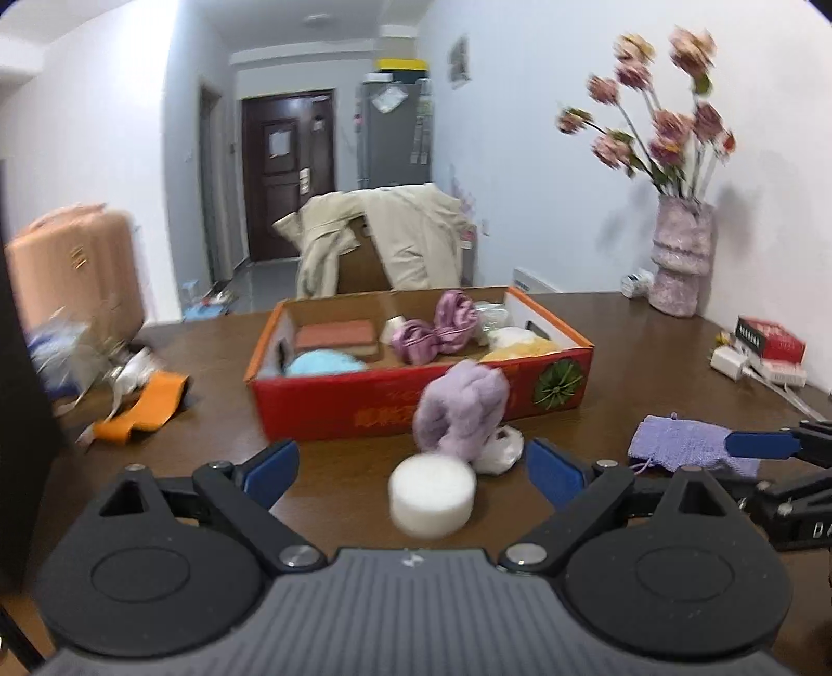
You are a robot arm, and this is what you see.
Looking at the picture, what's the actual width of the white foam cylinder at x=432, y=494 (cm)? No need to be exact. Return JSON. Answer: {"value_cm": 6}
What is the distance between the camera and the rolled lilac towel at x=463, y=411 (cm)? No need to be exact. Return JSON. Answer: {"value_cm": 27}
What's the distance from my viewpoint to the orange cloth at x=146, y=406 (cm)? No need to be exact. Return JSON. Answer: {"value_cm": 37}
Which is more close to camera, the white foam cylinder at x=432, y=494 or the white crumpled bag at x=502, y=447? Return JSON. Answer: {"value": "white foam cylinder"}
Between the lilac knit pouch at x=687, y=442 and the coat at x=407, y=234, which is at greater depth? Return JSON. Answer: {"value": "coat"}
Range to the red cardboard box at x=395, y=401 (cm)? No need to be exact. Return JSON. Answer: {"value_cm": 34}
